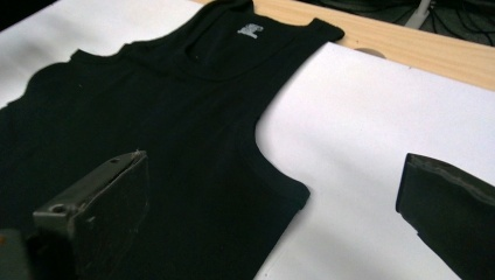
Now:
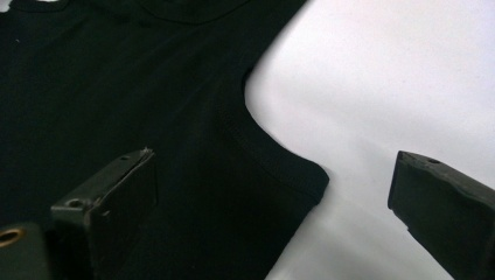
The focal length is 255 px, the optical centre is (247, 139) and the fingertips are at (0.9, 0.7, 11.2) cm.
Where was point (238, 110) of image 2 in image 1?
[251, 146]
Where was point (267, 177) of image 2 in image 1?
[269, 191]
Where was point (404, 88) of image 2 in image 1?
[362, 134]
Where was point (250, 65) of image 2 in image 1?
[258, 114]
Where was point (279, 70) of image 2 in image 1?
[278, 119]
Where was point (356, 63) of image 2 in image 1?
[331, 116]
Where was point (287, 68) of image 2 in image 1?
[284, 117]
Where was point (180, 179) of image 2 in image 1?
[210, 192]
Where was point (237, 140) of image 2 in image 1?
[250, 166]
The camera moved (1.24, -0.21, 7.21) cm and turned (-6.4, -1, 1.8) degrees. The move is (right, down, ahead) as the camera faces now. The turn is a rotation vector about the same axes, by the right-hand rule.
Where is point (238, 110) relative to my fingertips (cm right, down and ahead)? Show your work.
Same point in image 1: (251, 146)
Lens distortion: small
Without the rotation = (251, 146) rotated by (6.4, 1, -1.8) degrees = (255, 117)
Shift in x = 255 - 238 = 17 px
Pixels from centre = 255 - 247 = 8 px
Depth = (focal length * move right - pixels from centre * move ahead) / shift = (255 * 1.24 - 8 * 7.21) / 17 = (316.2 - 57.68) / 17 = 258.52 / 17 = 15.2 cm
Right of the camera = (x - centre x) * depth / focal length = (238 - 247) * 15.2 / 255 = -0.5 cm
Down from the camera = (y - centre y) * depth / focal length = (110 - 139) * 15.2 / 255 = -1.7 cm
Offset = (right, down, depth) - fingertips = (-0.5, -1.7, 15.2) - (0.9, 0.7, 11.2) = (-1.4, -2.4, 4.0) cm
Between the fingers? no
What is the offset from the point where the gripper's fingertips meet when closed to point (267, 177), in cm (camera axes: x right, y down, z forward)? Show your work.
Same point in image 1: (269, 191)
Lens distortion: small
Without the rotation = (269, 191) rotated by (6.4, 1, -1.8) degrees = (274, 161)
Shift in y = 161 - 177 = -16 px
Pixels from centre = 161 - 139 = 22 px
Depth = (focal length * move down - pixels from centre * move ahead) / shift = (255 * (-0.21) - 22 * 7.21) / (-16) = (-53.55 - 158.62) / (-16) = -212.17 / (-16) = 13.3 cm
Right of the camera = (x - centre x) * depth / focal length = (267 - 247) * 13.3 / 255 = 1.0 cm
Down from the camera = (y - centre y) * depth / focal length = (177 - 139) * 13.3 / 255 = 2.0 cm
Offset = (right, down, depth) - fingertips = (1.0, 2.0, 13.3) - (0.9, 0.7, 11.2) = (0.1, 1.3, 2.1) cm
Between the fingers? no
